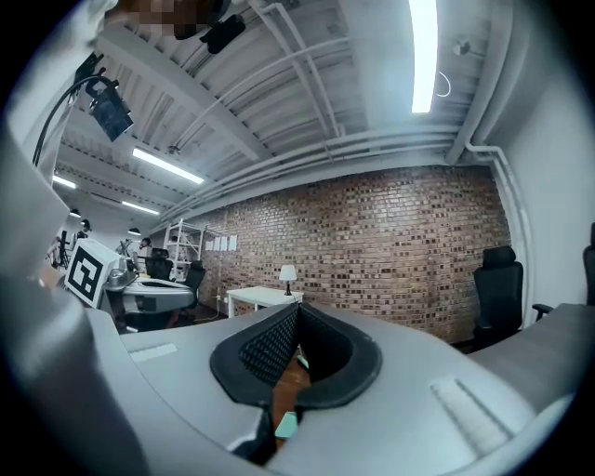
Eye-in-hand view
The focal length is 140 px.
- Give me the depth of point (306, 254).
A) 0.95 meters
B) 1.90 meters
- B) 1.90 meters
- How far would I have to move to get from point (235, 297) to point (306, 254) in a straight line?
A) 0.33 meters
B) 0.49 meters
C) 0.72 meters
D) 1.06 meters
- D) 1.06 meters
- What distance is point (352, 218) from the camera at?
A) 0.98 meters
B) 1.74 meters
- B) 1.74 meters
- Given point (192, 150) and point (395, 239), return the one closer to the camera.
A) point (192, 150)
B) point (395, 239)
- B) point (395, 239)
